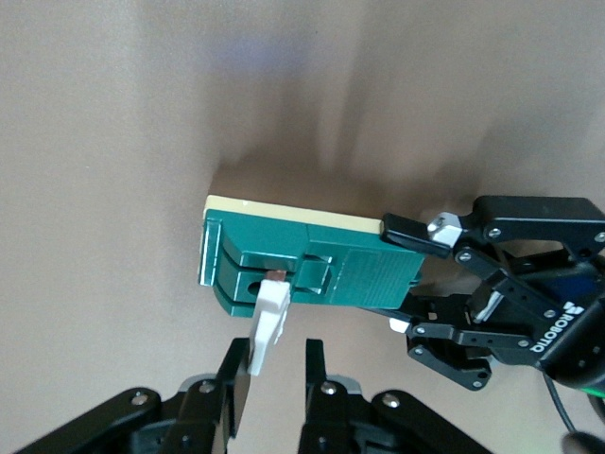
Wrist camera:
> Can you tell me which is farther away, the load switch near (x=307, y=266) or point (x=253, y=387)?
Point (x=253, y=387) is farther.
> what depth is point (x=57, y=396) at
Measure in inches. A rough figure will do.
10in or so.
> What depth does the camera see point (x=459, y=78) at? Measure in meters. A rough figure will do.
0.18m, roughly.
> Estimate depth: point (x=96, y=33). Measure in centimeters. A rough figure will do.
Around 15cm.
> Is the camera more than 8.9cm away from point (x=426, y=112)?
yes
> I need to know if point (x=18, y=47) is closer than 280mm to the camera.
yes
